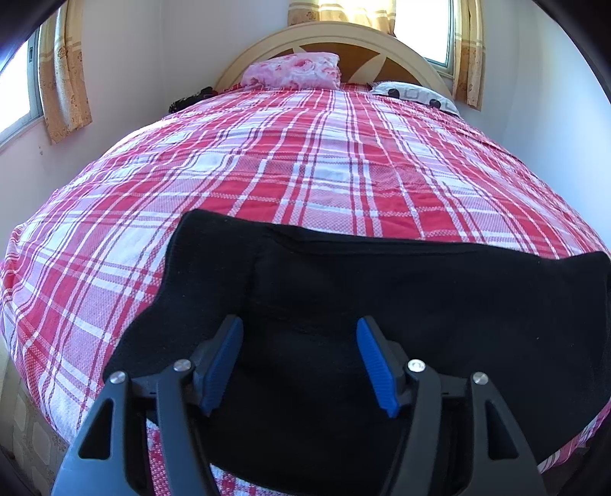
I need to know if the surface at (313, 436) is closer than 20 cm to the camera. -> yes
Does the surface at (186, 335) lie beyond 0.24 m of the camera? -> no
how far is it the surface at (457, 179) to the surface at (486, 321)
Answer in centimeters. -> Measured point to point, the surface at (457, 179) and the surface at (486, 321) are 22.8 cm apart.
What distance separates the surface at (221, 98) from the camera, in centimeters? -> In this image, the depth of the surface at (221, 98) is roughly 82.5 cm.
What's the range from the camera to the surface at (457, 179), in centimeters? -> The surface at (457, 179) sits 24.8 cm from the camera.
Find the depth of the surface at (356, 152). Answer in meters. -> The depth of the surface at (356, 152) is 0.305 m.
